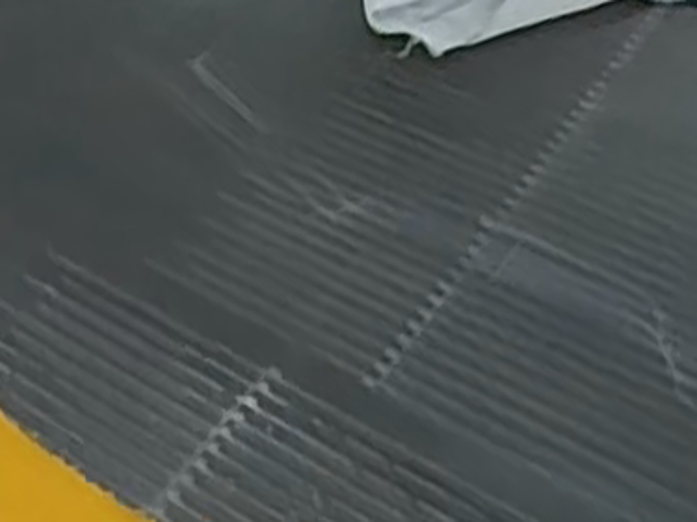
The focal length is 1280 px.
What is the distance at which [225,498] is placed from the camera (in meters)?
0.565

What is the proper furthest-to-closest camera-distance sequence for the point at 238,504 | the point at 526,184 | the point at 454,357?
the point at 526,184, the point at 454,357, the point at 238,504

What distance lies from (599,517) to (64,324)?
0.259 meters

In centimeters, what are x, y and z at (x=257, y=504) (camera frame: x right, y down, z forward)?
(-4.0, 10.5, 56.3)

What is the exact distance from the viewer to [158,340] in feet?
2.021

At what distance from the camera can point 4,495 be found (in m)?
0.561

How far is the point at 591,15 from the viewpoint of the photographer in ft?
2.656

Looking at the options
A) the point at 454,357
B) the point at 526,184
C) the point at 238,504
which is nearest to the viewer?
the point at 238,504

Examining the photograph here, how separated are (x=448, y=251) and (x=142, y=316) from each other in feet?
0.521

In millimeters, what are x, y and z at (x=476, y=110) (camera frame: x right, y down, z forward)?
(71, -86, 740)

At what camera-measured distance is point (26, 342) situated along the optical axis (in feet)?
2.004

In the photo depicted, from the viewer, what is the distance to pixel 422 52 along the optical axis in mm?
773

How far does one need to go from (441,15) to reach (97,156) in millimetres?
232

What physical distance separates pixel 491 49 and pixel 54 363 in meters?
0.339

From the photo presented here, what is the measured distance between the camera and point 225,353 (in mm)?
616

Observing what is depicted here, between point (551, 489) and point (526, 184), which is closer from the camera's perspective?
point (551, 489)

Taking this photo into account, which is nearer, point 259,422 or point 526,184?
point 259,422

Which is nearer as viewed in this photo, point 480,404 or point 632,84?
point 480,404

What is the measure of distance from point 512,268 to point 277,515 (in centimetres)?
18.7

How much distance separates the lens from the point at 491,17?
802 mm

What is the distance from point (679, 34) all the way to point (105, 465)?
447 millimetres

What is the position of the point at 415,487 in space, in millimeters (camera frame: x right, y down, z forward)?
(28, 98, 576)

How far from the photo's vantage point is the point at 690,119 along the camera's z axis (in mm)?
731
